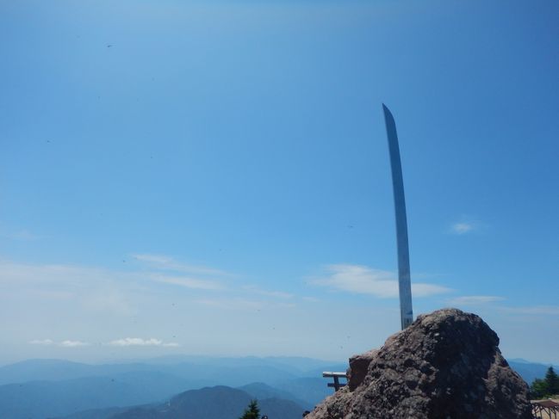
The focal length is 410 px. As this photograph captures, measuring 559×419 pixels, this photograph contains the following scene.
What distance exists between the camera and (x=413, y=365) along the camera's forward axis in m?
8.03

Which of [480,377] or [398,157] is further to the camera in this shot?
[398,157]

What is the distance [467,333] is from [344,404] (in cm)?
302

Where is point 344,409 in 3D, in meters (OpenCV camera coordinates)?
(1.39, 4.25, 8.70)

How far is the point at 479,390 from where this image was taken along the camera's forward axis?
7.66 metres

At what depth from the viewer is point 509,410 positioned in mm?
7578

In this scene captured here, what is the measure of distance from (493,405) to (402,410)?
168cm

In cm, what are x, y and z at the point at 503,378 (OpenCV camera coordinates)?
(435, 329, 797)

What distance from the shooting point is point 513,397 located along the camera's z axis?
7801 millimetres

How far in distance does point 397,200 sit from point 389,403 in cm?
1009

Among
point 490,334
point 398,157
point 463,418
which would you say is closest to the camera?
point 463,418

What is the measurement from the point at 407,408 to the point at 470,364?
5.33 feet

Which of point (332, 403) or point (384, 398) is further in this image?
point (332, 403)

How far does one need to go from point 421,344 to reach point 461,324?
3.43 feet

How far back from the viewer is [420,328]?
8.62 metres

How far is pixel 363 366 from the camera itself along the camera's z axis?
992cm

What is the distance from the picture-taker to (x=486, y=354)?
27.8ft

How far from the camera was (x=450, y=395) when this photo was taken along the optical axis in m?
7.53

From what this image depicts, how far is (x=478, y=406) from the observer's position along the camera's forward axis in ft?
24.5

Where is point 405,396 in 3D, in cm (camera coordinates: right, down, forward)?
(234, 347, 763)

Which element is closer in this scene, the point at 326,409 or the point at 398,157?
the point at 326,409

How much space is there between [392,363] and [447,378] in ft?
3.43

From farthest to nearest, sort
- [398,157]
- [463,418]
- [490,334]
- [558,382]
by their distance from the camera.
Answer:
[558,382], [398,157], [490,334], [463,418]
